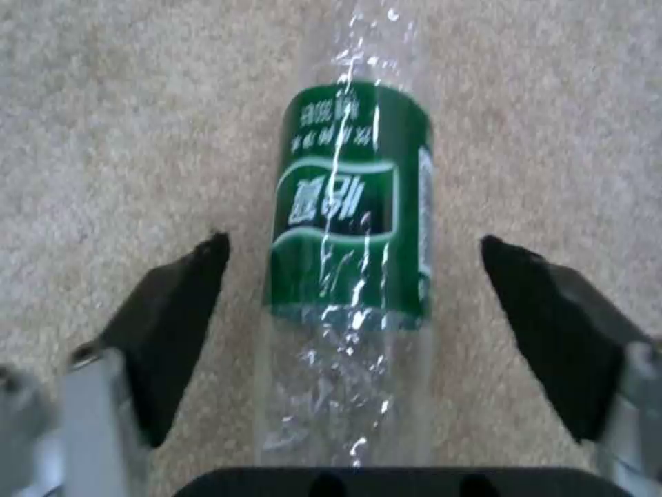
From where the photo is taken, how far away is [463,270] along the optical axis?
0.565 feet

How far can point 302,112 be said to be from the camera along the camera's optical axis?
0.121 meters

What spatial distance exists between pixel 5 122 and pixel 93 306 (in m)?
0.083

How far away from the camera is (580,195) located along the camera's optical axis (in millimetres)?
197

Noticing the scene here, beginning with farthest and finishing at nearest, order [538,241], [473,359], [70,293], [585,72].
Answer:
[585,72], [538,241], [473,359], [70,293]

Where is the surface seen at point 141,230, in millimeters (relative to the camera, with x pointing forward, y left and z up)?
(150, 86, 7)

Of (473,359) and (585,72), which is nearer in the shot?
(473,359)

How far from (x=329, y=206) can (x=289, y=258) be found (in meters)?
0.018

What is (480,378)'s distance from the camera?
0.158 meters

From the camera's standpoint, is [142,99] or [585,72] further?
[585,72]

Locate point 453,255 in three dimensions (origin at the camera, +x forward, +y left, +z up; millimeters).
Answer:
(174, -63, -2)

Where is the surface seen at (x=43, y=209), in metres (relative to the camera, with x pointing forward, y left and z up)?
(0.147, 0.127, 0.014)

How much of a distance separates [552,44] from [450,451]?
0.703 ft

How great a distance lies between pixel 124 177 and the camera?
156 mm

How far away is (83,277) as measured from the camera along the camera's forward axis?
0.141 meters

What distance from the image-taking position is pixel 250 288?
15.1 centimetres

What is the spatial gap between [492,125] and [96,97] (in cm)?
21.6

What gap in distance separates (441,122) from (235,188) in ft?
0.395

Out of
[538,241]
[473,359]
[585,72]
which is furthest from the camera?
[585,72]

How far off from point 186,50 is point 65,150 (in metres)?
0.069

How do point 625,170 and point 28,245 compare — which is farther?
point 625,170

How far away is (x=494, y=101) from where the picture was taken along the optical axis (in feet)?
0.676

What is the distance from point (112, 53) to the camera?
172 mm
